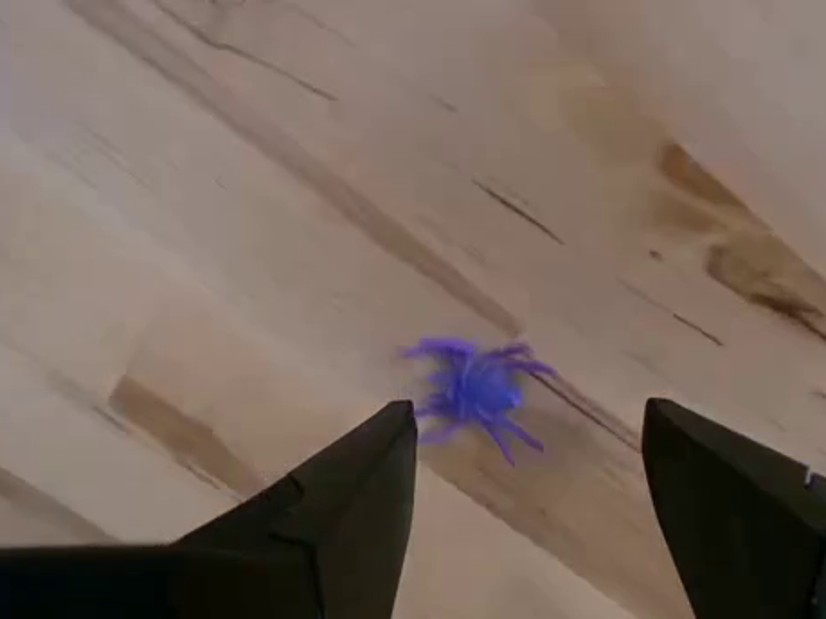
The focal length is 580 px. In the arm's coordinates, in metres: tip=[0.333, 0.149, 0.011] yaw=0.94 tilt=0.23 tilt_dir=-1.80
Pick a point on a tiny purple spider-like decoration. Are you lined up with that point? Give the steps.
Tiny purple spider-like decoration: at (475, 391)
Spot straight below the gripper: (547, 380)
Error right in the picture: about -0.015 m
Error up in the picture: about -0.003 m
Picture right, in the arm's axes = (cos(yaw), sin(yaw)) = (cos(0.94), sin(0.94)) = (0.590, 0.808)
Picture up, in the arm's axes = (-sin(yaw), cos(yaw)) = (-0.808, 0.590)
Move = error right * picture right + error up * picture up = -0.015 * (0.590, 0.808) + (-0.003) * (-0.808, 0.590) = (-0.006, -0.014) m
New position = tip + move = (0.333, 0.149) + (-0.006, -0.014) = (0.327, 0.135) m
Length of the move = sqrt((-0.006)^2 + (-0.014)^2) = 0.015 m
Lined up (within 0.02 m)? 0.015 < 0.02, so yes
